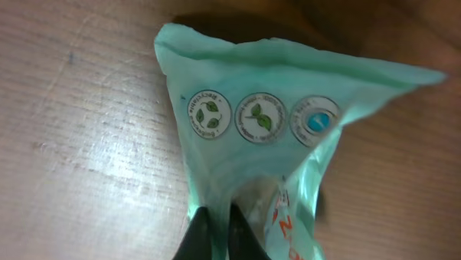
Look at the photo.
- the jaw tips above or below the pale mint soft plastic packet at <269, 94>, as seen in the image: below
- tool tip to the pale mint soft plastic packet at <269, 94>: 5.4 centimetres
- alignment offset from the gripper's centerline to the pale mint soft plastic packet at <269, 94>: right: 2.0 centimetres / up: 4.8 centimetres
